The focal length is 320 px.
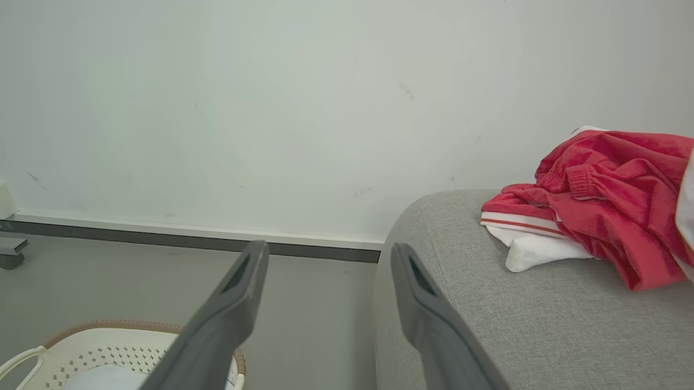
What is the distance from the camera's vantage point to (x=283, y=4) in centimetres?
57.8

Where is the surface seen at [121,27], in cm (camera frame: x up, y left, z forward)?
(32.3, 43.3, 59.4)

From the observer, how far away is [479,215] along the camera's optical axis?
39.0cm

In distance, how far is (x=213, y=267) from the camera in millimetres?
768

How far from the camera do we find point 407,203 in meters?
0.752

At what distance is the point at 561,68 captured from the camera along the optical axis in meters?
0.612

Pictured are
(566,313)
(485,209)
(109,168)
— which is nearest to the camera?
(566,313)

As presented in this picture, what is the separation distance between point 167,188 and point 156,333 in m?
0.419

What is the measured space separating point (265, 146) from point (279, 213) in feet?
0.568

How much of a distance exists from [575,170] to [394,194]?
456mm

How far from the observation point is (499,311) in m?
0.260

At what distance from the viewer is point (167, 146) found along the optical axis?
0.700m

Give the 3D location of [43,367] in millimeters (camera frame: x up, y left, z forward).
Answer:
(-237, 425, 367)

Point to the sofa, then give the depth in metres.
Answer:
(564, 334), 0.229 metres

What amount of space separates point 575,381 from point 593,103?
0.630 m

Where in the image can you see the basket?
(7,373)

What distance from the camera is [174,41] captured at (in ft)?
1.985

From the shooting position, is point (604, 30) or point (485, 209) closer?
point (485, 209)

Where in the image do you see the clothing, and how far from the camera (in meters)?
(616, 199), 0.255 meters

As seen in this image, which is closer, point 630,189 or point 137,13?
point 630,189
